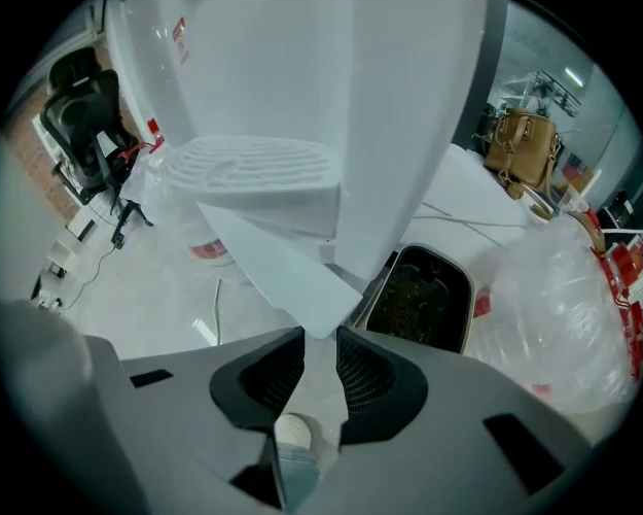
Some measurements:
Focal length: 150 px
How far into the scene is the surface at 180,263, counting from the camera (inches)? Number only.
22.5
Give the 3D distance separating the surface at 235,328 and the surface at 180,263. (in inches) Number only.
17.4
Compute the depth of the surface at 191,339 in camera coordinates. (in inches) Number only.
16.2
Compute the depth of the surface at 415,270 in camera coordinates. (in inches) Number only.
14.1
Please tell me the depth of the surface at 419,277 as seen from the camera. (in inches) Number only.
13.7
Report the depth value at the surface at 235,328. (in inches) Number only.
17.3
